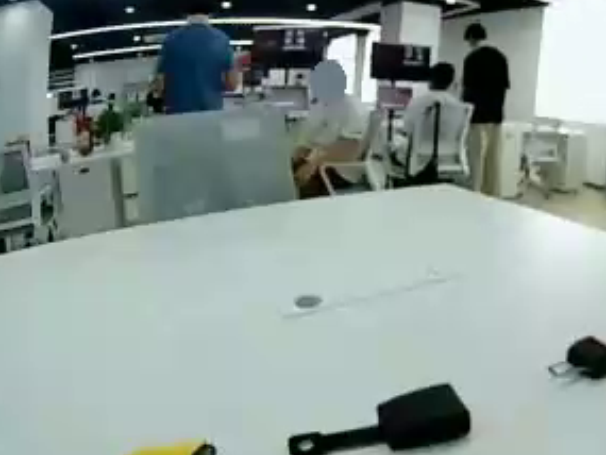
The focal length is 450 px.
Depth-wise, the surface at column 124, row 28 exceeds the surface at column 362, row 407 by 527.5 centimetres.
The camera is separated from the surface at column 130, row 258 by 76.1 centimetres.
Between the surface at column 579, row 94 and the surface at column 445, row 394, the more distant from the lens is the surface at column 579, row 94.
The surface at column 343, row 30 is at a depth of 508.0 centimetres.
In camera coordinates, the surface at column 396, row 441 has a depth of 30.8 centimetres.
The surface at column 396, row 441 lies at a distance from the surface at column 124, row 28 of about 666.4 centimetres.
